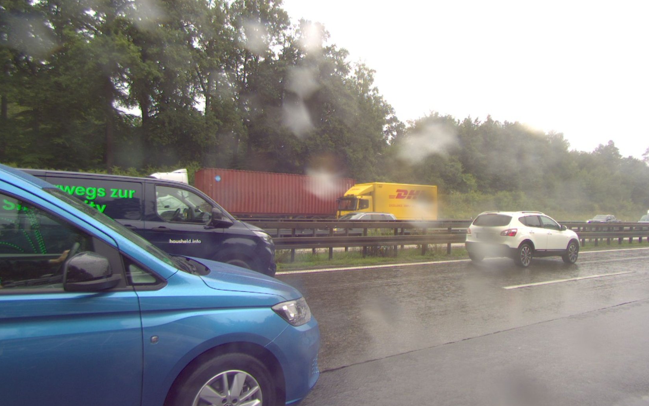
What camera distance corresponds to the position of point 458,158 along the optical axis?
251 feet

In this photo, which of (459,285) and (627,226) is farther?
(627,226)

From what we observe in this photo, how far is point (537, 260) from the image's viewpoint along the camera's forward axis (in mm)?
11828

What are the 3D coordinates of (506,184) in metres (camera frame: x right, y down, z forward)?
(36.14, -3.46, 79.02)

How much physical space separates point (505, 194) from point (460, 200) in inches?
511

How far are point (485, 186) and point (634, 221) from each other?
55282mm

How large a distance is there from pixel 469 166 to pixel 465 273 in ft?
229

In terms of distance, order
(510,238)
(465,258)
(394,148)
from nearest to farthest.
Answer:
1. (510,238)
2. (465,258)
3. (394,148)

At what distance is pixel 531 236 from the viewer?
11744 millimetres

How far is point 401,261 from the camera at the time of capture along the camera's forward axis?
11621 millimetres

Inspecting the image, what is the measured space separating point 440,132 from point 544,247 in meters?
68.9

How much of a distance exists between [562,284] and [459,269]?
354 centimetres

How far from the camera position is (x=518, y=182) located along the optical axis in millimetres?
80405

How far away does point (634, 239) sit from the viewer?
76.6 ft

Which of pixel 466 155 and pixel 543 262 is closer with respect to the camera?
pixel 543 262

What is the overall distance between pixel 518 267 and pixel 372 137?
59.9 metres

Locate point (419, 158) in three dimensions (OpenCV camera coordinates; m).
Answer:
(15.99, -7.30, 66.82)

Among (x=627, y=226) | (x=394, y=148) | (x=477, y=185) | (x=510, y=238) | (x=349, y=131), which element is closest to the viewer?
(x=510, y=238)

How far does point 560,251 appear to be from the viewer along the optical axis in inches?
493

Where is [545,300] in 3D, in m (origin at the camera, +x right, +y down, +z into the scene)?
(6.83, 2.92, 12.25)

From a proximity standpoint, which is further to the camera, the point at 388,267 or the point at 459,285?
the point at 388,267

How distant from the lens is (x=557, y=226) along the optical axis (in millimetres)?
12579

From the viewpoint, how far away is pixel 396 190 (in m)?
28.3
